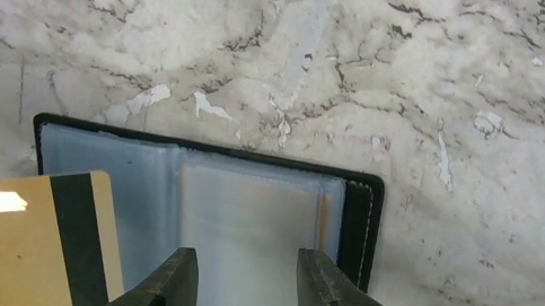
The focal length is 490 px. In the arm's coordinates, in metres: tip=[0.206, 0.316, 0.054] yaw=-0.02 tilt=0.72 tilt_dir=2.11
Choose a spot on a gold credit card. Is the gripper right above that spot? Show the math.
Gold credit card: at (26, 228)
Going straight down, the gripper lands at: (291, 223)
Offset right in the picture: about -0.072 m
Offset up in the picture: about 0.005 m
Picture right, in the arm's axes = (cos(yaw), sin(yaw)) = (cos(-0.02), sin(-0.02)) = (1.000, -0.020)
Picture up, in the arm's axes = (-sin(yaw), cos(yaw)) = (0.020, 1.000)
Move = offset right * picture right + offset up * picture up = -0.072 * (1.000, -0.020) + 0.005 * (0.020, 1.000) = (-0.072, 0.006) m
Goal = tip + move = (0.206, 0.316) + (-0.072, 0.006) = (0.134, 0.322) m
Length of the move = sqrt((-0.072)^2 + 0.006^2) = 0.072 m
Lined up (within 0.02 m)? 0.072 >= 0.02, so no
